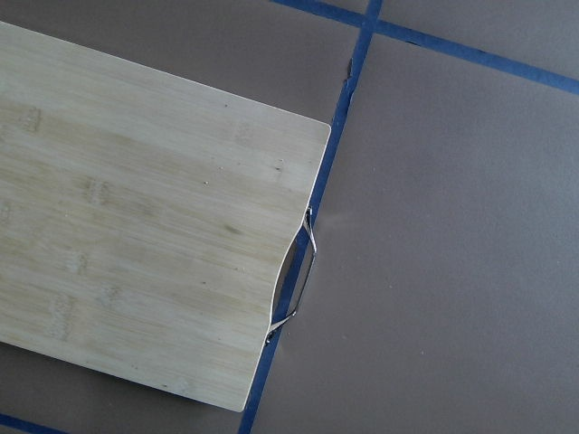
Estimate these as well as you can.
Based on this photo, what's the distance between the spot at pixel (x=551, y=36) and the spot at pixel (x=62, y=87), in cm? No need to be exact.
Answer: 38
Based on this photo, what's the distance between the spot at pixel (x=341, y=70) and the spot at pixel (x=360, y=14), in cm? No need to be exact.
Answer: 4
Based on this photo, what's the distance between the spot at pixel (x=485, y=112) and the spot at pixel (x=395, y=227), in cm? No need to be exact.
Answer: 12
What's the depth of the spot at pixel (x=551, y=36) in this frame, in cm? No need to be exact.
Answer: 33
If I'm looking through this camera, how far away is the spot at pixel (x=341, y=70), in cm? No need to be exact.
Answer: 33
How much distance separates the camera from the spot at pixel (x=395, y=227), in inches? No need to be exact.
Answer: 13
